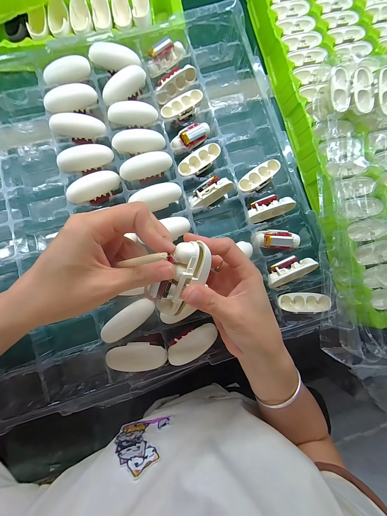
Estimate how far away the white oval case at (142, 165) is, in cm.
25.0
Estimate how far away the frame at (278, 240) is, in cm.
26.3
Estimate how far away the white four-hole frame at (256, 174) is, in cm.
27.1
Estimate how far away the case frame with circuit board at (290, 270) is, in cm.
25.6
